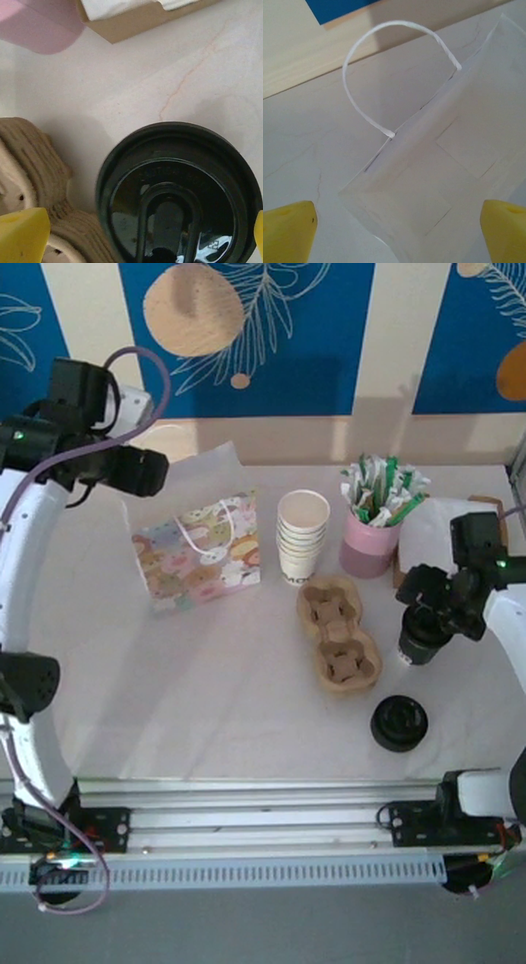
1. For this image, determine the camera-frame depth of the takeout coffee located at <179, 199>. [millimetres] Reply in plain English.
Looks like 103 millimetres.
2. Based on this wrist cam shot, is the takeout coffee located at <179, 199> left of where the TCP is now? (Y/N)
N
